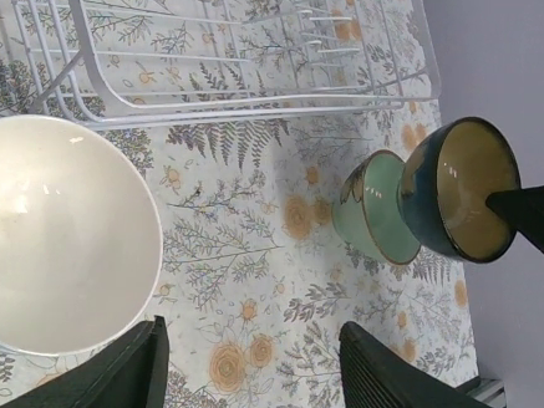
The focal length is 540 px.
How far in front of the tool tip does the white bowl at pixel (36,222) sit along the gripper's axis, ignoring sideways offset? In centimeters, please.
~13.3 cm.
How far are the tips of the gripper jaws from the rack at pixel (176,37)? In centimeters, please.
~37.3 cm.
Find the left/right offset of the white bowl at pixel (36,222) relative to the tips of the gripper. In centimeters, please.
12.6 cm to the left.
